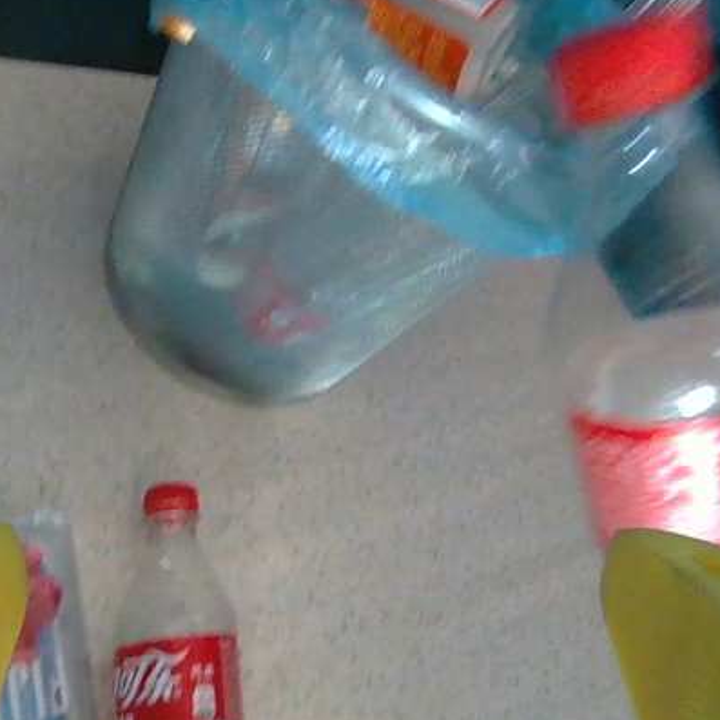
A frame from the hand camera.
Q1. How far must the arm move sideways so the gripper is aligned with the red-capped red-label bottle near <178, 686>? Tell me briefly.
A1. For the red-capped red-label bottle near <178, 686>: 6.0cm to the left.

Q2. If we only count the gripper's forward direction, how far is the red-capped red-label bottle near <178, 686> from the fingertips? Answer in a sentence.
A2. The red-capped red-label bottle near <178, 686> is 13.8cm ahead.

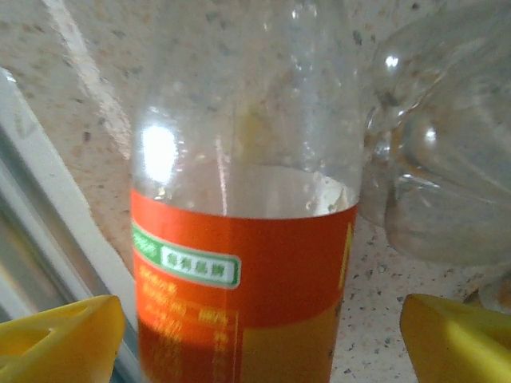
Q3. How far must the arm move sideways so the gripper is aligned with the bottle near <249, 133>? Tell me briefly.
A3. For the bottle near <249, 133>: 0.4cm to the left.

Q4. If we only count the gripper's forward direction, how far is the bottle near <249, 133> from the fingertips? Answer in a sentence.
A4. The bottle near <249, 133> is 3.7cm ahead.

